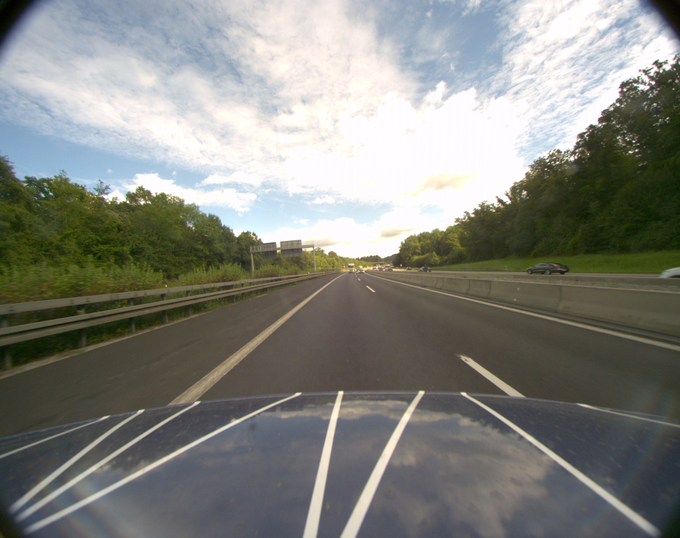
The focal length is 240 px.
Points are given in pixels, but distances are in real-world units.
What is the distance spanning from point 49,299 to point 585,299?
13309 millimetres

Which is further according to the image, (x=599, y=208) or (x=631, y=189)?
(x=599, y=208)

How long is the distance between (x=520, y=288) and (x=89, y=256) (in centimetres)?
3854

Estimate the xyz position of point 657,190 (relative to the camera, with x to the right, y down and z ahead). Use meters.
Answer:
(44.70, -11.49, 33.72)

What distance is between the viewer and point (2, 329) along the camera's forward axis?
5.43 m

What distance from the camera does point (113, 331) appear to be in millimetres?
7097

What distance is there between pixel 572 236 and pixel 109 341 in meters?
65.5

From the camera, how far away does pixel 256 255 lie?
65.7 metres

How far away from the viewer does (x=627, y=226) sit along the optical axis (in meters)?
35.3

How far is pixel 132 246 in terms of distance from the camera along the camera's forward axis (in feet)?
107

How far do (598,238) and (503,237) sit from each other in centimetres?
3844

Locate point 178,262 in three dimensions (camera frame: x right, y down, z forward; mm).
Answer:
(-26099, -1440, 38203)

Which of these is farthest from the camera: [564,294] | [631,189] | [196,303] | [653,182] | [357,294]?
[631,189]

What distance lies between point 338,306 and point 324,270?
54.1 metres

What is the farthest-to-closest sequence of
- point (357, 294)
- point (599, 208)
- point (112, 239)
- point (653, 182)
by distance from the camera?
point (599, 208), point (653, 182), point (112, 239), point (357, 294)

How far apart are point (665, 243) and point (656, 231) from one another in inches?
81.5

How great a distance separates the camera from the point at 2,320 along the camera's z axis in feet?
14.4

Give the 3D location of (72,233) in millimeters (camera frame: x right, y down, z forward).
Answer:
(-26064, -3726, 23161)

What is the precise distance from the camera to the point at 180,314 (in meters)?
9.69

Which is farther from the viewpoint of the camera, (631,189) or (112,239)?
(631,189)

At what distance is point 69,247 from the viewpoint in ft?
76.3

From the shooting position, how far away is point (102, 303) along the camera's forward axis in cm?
623
